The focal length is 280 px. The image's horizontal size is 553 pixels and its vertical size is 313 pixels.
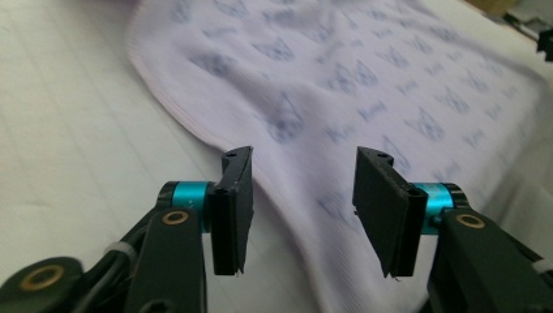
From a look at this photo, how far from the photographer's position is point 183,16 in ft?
0.637

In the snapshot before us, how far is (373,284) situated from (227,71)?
0.140m

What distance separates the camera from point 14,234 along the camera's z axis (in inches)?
3.93

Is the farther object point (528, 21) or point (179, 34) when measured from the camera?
point (528, 21)

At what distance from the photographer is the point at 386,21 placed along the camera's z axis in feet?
0.961

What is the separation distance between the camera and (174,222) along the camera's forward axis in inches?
2.63

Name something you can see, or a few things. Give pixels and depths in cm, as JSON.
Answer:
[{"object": "cloth", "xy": [365, 85], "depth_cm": 20.8}]

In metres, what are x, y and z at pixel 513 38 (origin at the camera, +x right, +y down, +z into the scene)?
(0.309, -0.154, 0.367)

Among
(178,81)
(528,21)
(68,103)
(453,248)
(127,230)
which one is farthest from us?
(528,21)

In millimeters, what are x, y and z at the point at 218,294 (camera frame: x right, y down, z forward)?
(-22, 51, 104)

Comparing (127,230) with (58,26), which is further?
(58,26)

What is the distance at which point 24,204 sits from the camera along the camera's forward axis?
106mm

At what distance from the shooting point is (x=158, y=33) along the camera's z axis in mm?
181

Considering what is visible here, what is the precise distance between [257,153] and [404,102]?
133mm

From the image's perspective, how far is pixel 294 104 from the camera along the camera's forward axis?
169 millimetres

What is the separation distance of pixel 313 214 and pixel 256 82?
9.6cm

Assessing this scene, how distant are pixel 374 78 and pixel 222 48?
0.116 meters

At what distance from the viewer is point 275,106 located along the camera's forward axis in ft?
0.545
